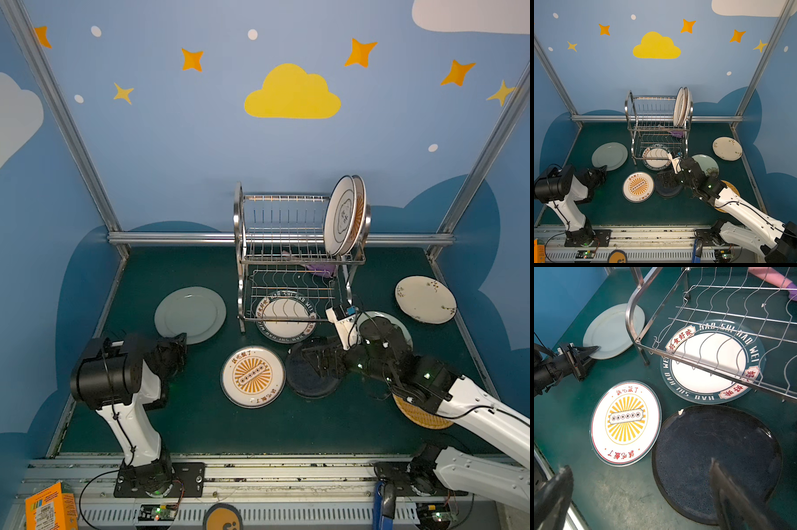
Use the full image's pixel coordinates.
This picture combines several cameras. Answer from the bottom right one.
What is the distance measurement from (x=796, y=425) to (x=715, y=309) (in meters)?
0.288

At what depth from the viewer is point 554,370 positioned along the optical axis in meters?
0.328

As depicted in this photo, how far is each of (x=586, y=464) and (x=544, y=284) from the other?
0.619 meters

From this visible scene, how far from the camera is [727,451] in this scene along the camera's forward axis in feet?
0.914

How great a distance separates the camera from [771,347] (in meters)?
0.327

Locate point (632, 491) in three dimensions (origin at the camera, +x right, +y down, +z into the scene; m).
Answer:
(-0.067, 0.166, 0.290)

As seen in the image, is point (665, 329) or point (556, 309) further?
point (556, 309)

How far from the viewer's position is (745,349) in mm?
331

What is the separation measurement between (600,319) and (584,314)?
0.137 m

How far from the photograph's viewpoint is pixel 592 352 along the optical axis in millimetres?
397

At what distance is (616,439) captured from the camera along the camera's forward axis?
325mm

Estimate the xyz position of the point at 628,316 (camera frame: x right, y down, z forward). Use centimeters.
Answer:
(-7.2, -14.8, 26.9)

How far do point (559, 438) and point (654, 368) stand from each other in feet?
1.034

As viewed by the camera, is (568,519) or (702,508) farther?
(568,519)

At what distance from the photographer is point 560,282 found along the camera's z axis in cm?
48.9

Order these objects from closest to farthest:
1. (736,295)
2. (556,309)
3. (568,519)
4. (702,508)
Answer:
(702,508), (568,519), (736,295), (556,309)

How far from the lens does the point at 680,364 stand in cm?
35.1
